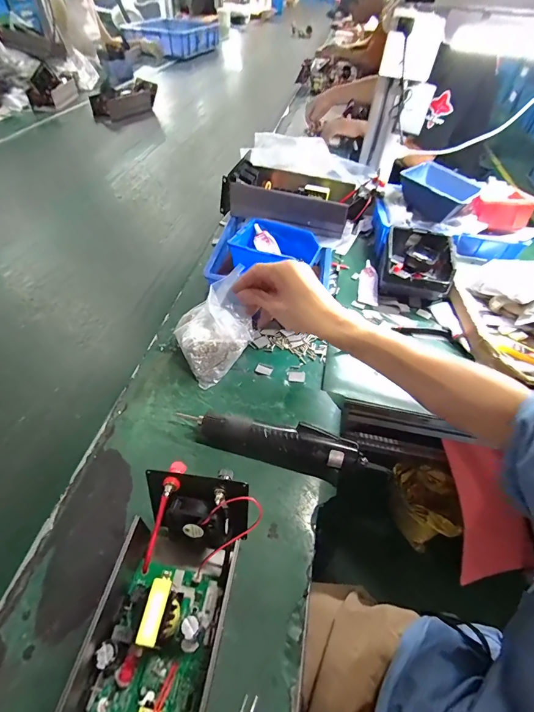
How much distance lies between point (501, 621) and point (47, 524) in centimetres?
114.9

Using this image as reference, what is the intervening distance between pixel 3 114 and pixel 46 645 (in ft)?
5.02

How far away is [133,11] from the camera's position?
2.00 meters

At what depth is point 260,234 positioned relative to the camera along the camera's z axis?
1.950ft

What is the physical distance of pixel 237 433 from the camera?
430 mm

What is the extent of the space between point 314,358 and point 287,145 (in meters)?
0.46

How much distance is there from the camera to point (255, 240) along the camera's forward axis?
0.60 m

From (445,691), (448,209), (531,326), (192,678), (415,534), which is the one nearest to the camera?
(192,678)

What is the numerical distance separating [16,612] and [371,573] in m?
0.99

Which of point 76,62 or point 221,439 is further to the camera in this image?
point 76,62

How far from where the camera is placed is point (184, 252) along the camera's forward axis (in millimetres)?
944

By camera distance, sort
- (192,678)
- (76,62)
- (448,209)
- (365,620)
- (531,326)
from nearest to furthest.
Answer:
(192,678)
(365,620)
(531,326)
(448,209)
(76,62)

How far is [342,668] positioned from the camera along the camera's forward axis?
0.42 m

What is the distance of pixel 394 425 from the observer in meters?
0.54

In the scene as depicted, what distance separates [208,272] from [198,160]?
0.71 m

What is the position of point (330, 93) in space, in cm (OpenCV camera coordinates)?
(22.6, -94.0, 123.9)

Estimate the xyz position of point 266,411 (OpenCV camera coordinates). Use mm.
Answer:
(0, 78, 482)

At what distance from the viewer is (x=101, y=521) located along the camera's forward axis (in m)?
0.38

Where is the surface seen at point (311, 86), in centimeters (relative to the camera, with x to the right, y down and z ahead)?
(20.0, -122.0, 156.4)

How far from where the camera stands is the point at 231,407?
0.48m

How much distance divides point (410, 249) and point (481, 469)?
24.91 inches

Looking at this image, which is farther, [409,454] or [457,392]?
[409,454]

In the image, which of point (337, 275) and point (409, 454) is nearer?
point (337, 275)
